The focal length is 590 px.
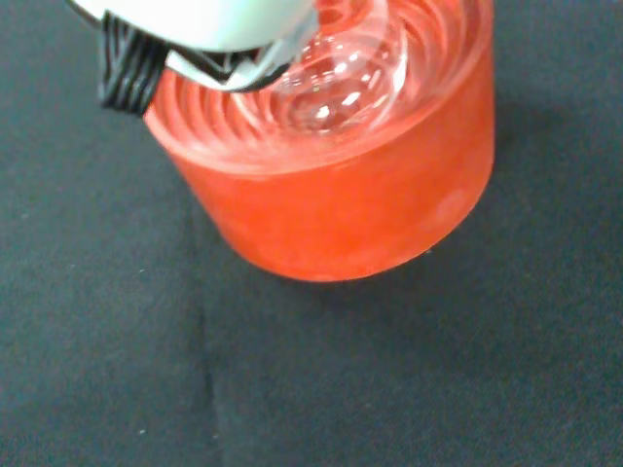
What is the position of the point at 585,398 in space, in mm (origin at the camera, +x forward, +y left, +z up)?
(136, -61, -37)

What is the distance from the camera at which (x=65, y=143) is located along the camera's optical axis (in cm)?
23.8

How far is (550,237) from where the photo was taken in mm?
161

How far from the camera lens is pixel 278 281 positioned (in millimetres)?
175

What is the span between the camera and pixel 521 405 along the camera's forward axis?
138mm

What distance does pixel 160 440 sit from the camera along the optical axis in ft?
0.51

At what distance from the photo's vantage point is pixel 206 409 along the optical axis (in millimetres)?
157

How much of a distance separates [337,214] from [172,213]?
78 millimetres

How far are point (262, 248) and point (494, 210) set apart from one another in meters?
0.07

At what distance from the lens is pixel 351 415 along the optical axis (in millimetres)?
147

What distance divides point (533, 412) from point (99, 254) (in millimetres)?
140

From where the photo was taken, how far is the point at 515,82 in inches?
7.73

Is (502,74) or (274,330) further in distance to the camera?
(502,74)

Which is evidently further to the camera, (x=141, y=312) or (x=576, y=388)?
(x=141, y=312)

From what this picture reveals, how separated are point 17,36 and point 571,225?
0.894ft

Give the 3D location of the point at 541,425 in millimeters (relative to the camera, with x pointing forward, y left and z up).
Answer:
(135, -51, -43)

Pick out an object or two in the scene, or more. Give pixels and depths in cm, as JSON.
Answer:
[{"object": "stand", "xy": [341, 204], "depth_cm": 14.1}]

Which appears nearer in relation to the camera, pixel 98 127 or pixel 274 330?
pixel 274 330
